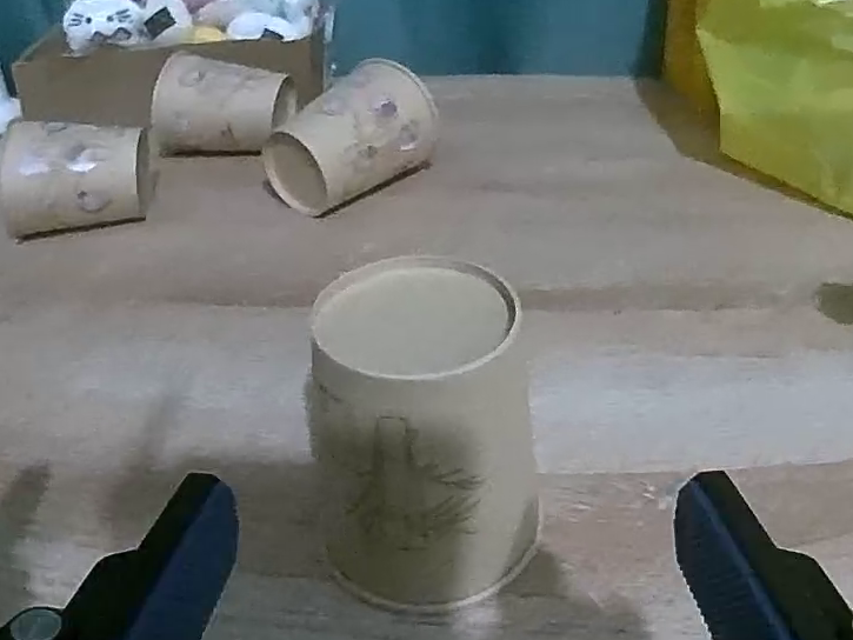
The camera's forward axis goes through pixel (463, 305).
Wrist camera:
I need the 3D location of the paper cup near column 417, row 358 in the camera's coordinate frame (x right, y down, z forward). What is it in millimeters?
(-9, 16, 171)

